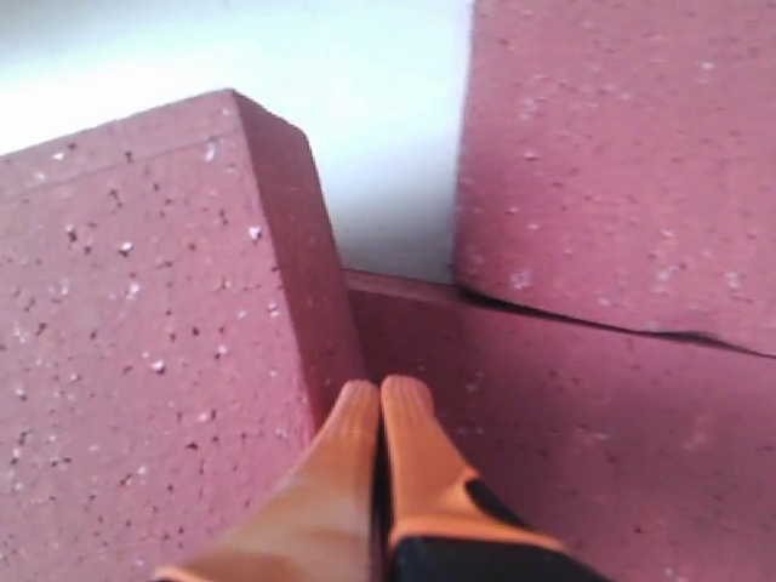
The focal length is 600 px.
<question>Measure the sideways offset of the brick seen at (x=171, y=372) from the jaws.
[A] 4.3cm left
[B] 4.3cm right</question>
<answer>[A]</answer>
